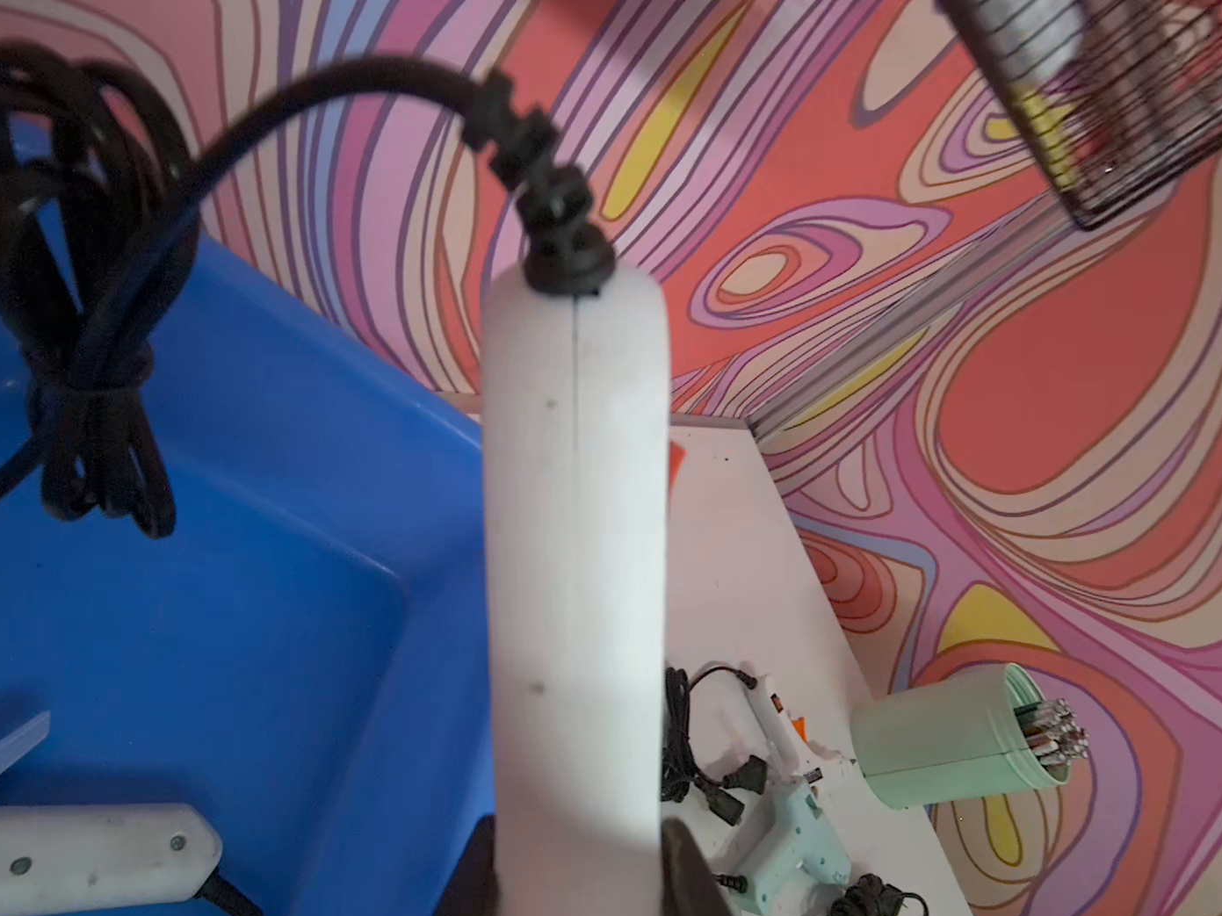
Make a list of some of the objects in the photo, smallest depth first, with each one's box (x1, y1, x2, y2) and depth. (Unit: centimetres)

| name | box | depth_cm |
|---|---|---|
| mint green glue gun | [732, 780, 851, 916] | 48.1 |
| mint green cup | [850, 664, 1068, 809] | 55.7 |

